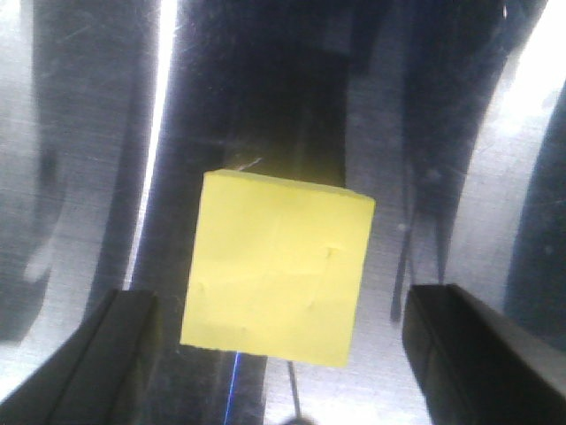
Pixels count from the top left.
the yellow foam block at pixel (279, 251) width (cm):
5.2
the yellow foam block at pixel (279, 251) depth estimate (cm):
13.2
